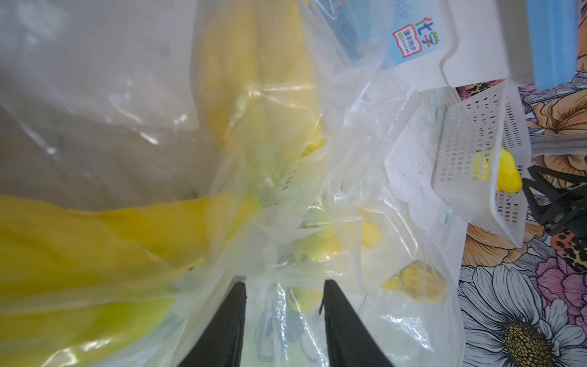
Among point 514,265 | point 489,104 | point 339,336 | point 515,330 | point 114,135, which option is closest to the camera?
point 339,336

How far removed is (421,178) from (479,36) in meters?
0.30

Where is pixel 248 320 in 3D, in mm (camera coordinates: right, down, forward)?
(-37, 127, 196)

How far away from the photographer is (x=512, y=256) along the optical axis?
58.1 cm

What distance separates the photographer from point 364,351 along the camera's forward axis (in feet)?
0.19

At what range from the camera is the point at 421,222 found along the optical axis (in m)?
0.42

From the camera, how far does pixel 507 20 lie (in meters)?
0.15

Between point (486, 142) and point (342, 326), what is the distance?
47.0 cm

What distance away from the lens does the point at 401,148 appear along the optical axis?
1.214 feet

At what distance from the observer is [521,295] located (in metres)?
0.54

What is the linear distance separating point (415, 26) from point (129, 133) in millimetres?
250

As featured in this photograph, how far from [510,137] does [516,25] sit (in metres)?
0.58

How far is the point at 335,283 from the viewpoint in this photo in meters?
0.09

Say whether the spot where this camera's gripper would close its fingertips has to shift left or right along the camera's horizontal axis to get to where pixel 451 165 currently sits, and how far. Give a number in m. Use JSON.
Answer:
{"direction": "right", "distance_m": 0.337}

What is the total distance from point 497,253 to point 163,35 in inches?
35.27

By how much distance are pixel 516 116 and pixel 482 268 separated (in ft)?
1.35

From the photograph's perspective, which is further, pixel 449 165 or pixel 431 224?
pixel 431 224

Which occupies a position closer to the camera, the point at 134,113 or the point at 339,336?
the point at 339,336

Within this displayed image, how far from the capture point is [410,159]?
390 mm

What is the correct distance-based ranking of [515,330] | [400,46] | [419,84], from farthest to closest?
[515,330]
[419,84]
[400,46]

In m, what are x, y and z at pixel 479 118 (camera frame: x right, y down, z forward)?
(0.374, -0.107, 0.399)

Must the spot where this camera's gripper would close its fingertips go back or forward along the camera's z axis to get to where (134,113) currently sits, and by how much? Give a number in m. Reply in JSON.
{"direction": "forward", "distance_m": 0.050}

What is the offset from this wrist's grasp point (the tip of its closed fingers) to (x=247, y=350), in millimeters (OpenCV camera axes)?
(-39, 108, 106)

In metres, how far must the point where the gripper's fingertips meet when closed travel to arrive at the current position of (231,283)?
0.10

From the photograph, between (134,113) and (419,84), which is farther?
(419,84)

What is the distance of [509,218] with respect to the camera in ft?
1.80

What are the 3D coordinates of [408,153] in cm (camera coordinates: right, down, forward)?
(22.8, -4.3, 38.5)
